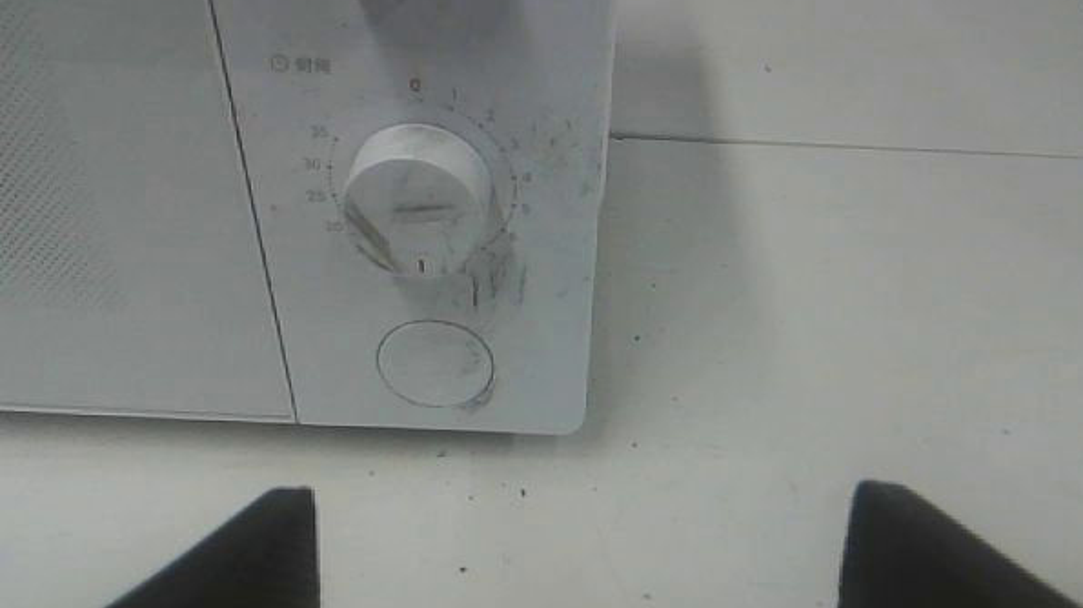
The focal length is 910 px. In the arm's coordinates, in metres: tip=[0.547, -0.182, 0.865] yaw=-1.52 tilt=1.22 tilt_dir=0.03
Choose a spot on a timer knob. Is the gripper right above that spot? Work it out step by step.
Timer knob: pixel (419, 190)
Spot straight below the gripper: below the picture
Error right in the picture ≈ -0.037 m
Error up in the picture ≈ 0.121 m
Picture right, in the arm's axes = (cos(yaw), sin(yaw)) = (cos(-1.52), sin(-1.52)) = (0.051, -0.999)
Picture up, in the arm's axes = (-sin(yaw), cos(yaw)) = (0.999, 0.051)
Move = error right × picture right + error up × picture up = -0.037 × (0.051, -0.999) + 0.121 × (0.999, 0.051) = (0.119, 0.043) m
New position = tip + move = (0.547, -0.182) + (0.119, 0.043) = (0.666, -0.139) m
Distance to move = √(0.119² + 0.043²) = 0.127 m
Lined up (within 0.02 m)? 0.127 ≥ 0.02, so no
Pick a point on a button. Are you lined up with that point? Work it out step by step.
Button: pixel (434, 363)
Spot straight below the gripper: below the picture
Error right in the picture ≈ -0.037 m
Error up in the picture ≈ 0.132 m
Picture right, in the arm's axes = (cos(yaw), sin(yaw)) = (cos(-1.52), sin(-1.52)) = (0.051, -0.999)
Picture up, in the arm's axes = (-sin(yaw), cos(yaw)) = (0.999, 0.051)
Move = error right × picture right + error up × picture up = -0.037 × (0.051, -0.999) + 0.132 × (0.999, 0.051) = (0.130, 0.044) m
New position = tip + move = (0.547, -0.182) + (0.130, 0.044) = (0.677, -0.138) m
Distance to move = √(0.130² + 0.044²) = 0.137 m
Lined up (within 0.02 m)? 0.137 ≥ 0.02, so no
